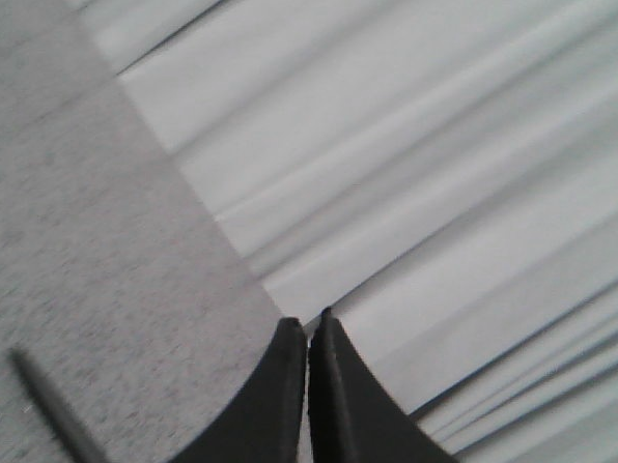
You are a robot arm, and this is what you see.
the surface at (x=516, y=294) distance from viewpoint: 28.5 in
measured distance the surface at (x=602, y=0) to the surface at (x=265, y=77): 15.7 in
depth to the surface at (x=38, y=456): 8.6 in
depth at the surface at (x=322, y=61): 22.5 in
